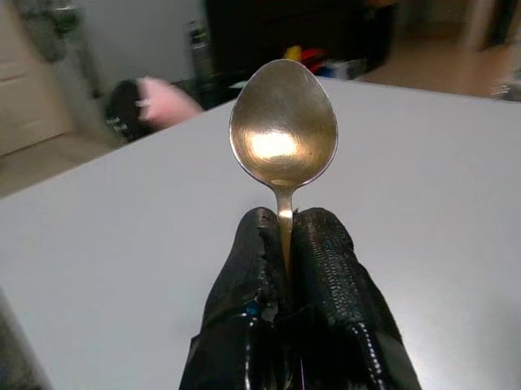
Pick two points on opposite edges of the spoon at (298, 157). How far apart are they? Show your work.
Real size ≈ 3.4 cm
Opposite edges: (254, 178), (337, 140)
Size in the image = sqrt((337 - 254)^2 + (178 - 140)^2) = 91 px
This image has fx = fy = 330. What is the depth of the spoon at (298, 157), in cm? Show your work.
Distance = focal length * real size / size in the image = 330 * 3.4 / 91 = 12.3 cm
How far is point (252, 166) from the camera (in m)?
0.122
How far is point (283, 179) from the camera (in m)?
0.121
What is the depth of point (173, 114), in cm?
89.2
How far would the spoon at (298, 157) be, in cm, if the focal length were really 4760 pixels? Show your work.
Distance = focal length * real size / size in the image = 4760 * 3.4 / 91 = 177.8 cm
